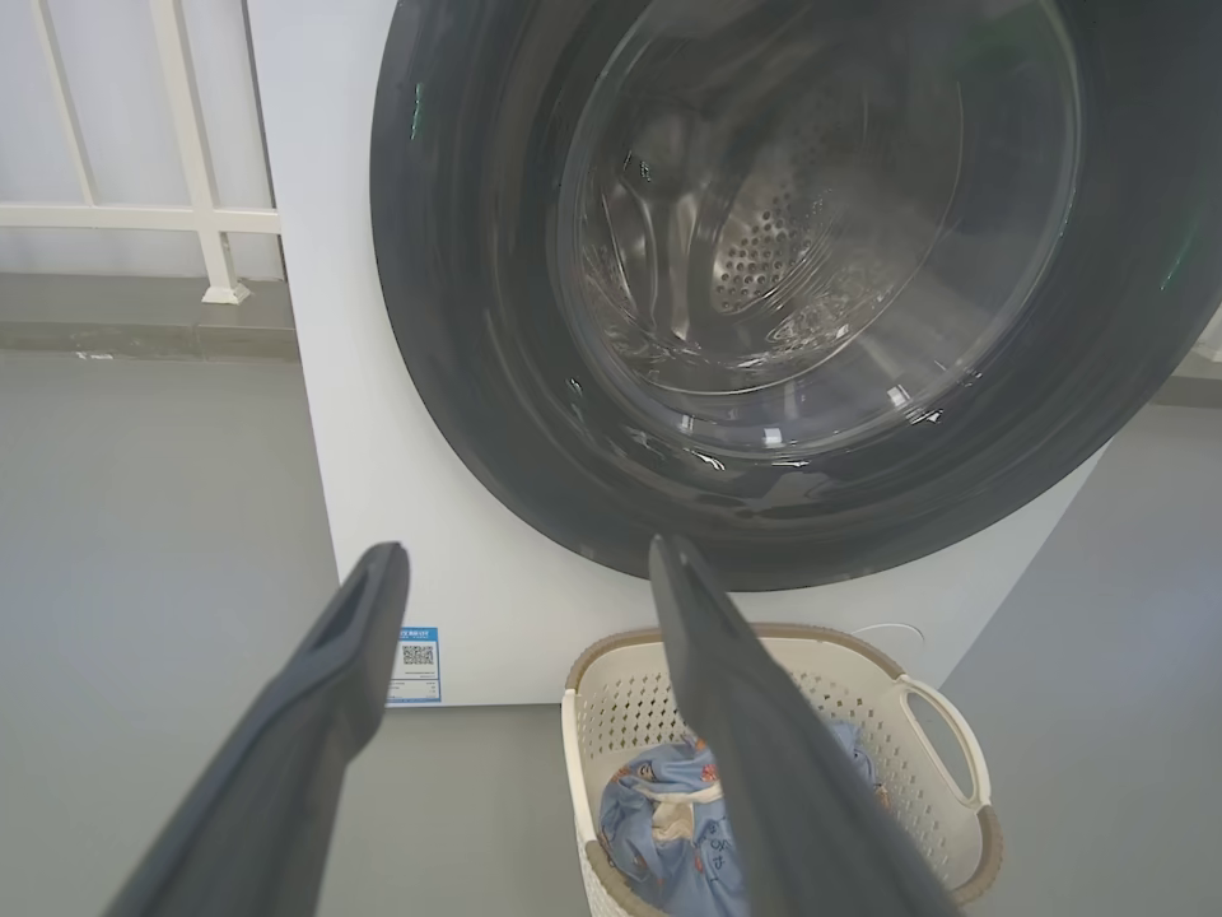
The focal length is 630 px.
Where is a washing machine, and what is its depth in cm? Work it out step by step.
Location: (765, 265)
Edges: (302, 352), (1185, 352)
Apparent span = 1185 - 302 = 883 px
True span ≈ 52.6 cm
Distance from the camera = focal length × true span / apparent span = 630 × 52.6 / 883 = 37.5 cm
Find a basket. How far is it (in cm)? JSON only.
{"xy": [618, 715], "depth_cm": 55.1}
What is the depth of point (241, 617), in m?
0.669
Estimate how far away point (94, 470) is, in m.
0.838
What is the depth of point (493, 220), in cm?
32.7
